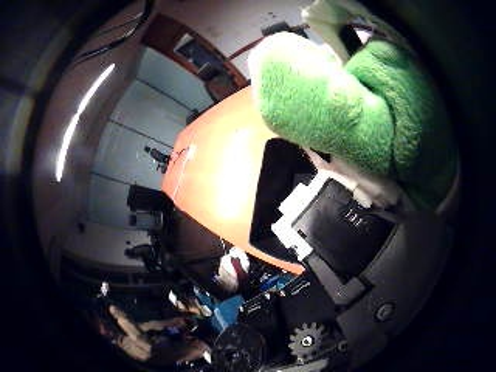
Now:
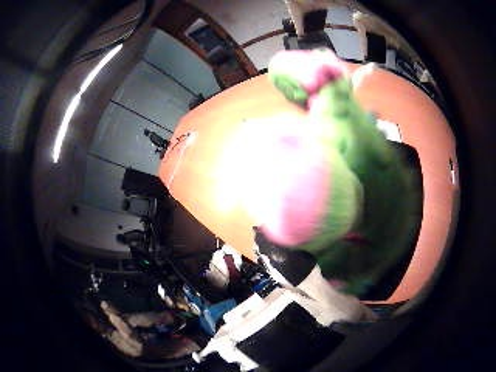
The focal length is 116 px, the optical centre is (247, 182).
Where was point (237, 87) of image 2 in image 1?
[229, 99]
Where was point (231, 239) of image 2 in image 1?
[235, 238]
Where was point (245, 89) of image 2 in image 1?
[236, 100]
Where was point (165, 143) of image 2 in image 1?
[166, 158]
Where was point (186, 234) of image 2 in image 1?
[194, 244]
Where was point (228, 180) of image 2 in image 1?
[228, 186]
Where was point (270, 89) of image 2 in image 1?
[258, 99]
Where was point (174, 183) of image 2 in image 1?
[178, 195]
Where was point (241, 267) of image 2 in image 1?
[248, 269]
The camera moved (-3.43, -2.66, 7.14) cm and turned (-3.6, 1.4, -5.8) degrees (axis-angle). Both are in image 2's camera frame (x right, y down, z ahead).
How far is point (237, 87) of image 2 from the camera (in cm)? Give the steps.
In image 1: (229, 99)
Lens distortion: too large to triangulate
Depth by eye ≈ 99.7 cm
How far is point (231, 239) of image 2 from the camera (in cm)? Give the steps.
In image 1: (235, 238)
Lens distortion: small
With the camera's turn undone = (235, 238) rotated by (3.6, -1.4, 5.8) degrees = (227, 228)
Disparity in y = 228 - 239 = -11 px
Pixels from centre = 228 - 182 = 46 px
Depth = (focal length · move down - pixels from centre · move ahead) / disparity = (116 · (-2.66) - 46 · 7.14) / (-11) = (-308.56 - 328.44) / (-11) = -637 / (-11) = 57.9 cm
